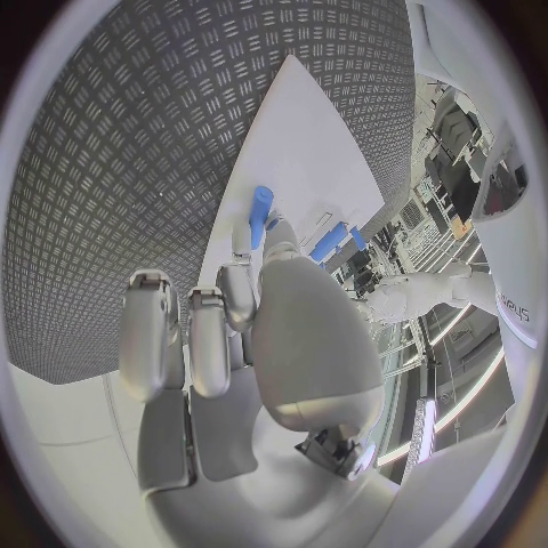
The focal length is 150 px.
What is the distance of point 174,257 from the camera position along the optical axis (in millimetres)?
120

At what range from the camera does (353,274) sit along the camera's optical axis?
1744 mm

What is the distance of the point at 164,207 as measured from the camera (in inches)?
3.24

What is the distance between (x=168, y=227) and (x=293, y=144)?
0.334ft

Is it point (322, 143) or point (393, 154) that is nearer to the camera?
point (322, 143)

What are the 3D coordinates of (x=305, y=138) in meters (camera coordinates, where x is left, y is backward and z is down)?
(-0.025, -0.091, -0.077)

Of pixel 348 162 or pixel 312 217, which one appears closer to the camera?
pixel 348 162

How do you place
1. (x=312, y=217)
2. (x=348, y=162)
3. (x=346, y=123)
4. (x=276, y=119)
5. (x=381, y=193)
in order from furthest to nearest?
1. (x=381, y=193)
2. (x=312, y=217)
3. (x=348, y=162)
4. (x=346, y=123)
5. (x=276, y=119)

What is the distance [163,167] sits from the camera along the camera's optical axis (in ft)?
0.210

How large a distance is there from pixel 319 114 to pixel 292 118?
2.1 centimetres

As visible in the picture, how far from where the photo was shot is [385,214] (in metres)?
0.384

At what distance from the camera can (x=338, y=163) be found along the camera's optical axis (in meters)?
0.126

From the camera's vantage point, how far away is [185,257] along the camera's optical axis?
0.129 meters

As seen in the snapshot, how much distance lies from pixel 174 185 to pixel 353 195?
21.4 centimetres

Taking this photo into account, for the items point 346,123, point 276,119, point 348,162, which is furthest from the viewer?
point 348,162

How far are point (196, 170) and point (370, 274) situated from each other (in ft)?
6.526

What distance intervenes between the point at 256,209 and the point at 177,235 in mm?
64

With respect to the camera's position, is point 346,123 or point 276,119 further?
point 346,123

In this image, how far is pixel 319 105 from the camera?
7.4 cm

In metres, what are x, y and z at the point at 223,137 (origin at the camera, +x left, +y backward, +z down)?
(0.026, -0.071, -0.061)

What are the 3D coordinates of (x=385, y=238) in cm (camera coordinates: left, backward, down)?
(-63.8, -69.5, -15.5)

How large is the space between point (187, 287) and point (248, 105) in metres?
0.161

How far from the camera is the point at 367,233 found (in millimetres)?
429
